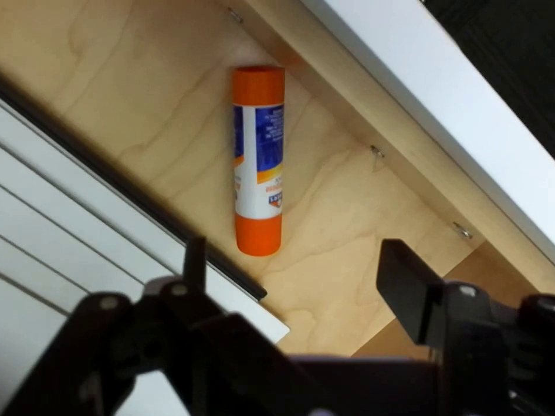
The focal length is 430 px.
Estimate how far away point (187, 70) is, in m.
0.226
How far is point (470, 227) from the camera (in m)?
0.205
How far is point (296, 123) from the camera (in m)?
0.248
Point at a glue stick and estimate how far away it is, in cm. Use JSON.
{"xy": [258, 161], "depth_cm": 22.7}
